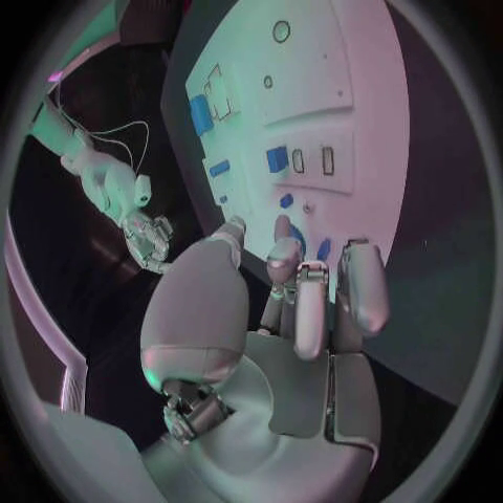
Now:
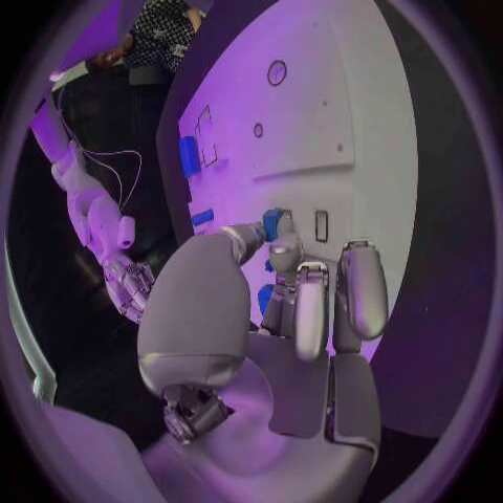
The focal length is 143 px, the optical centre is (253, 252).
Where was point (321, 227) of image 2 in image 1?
[327, 162]
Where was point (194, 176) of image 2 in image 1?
[206, 133]
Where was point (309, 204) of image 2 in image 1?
[316, 142]
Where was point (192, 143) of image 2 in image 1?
[202, 101]
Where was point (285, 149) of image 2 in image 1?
[293, 96]
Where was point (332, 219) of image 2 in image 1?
[337, 154]
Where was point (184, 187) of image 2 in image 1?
[196, 145]
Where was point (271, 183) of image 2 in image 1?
[282, 128]
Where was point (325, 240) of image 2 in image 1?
[331, 173]
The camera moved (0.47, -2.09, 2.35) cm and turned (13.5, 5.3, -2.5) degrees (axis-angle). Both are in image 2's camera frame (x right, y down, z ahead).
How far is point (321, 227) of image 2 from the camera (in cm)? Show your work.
Match in image 1: (327, 162)
Lens distortion: too large to triangulate
Depth ≈ 11.7 cm
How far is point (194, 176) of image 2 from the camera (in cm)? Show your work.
Match in image 1: (206, 133)
Lens distortion: too large to triangulate
Depth ≈ 26.4 cm
